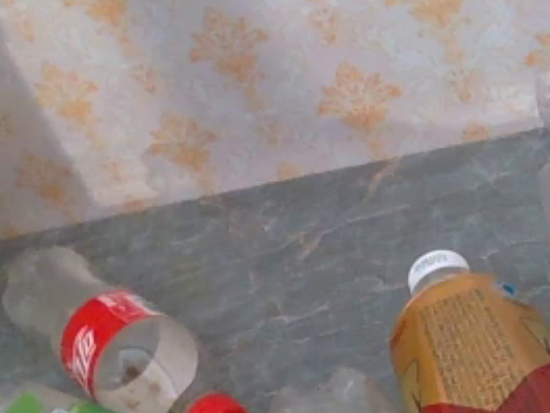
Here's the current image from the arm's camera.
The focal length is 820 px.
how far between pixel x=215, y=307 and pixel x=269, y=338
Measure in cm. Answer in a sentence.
The direct distance between pixel x=215, y=307 and pixel x=269, y=338 works out to 5.9 cm.
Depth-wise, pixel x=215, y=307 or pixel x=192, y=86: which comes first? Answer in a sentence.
Of pixel x=215, y=307 and pixel x=192, y=86, the camera is closer to pixel x=215, y=307.
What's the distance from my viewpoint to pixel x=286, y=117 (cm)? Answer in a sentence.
The distance between the camera and pixel x=286, y=117 comes out to 58.7 cm.
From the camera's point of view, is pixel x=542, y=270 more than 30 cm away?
yep
